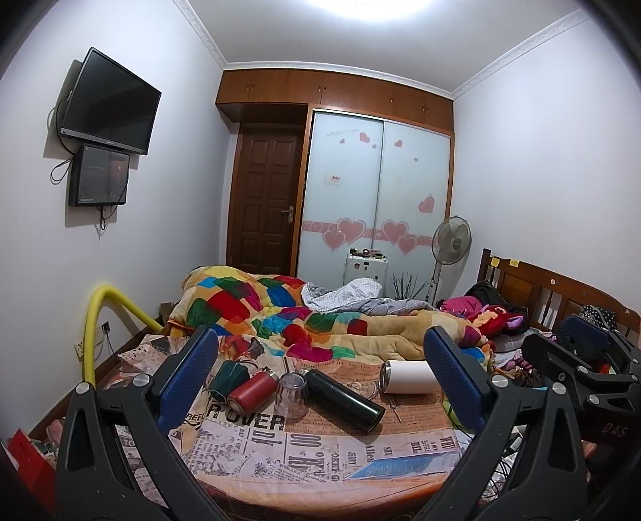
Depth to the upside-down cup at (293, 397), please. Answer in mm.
Roughly 428 millimetres.

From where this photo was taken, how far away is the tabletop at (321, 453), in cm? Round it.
Roughly 35 centimetres.

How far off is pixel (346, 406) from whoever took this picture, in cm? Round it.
Roughly 43 centimetres.

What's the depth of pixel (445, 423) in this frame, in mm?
Roughly 411 millimetres.

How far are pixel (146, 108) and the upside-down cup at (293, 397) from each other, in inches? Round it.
Roughly 65 inches.

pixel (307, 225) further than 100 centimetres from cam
Yes.

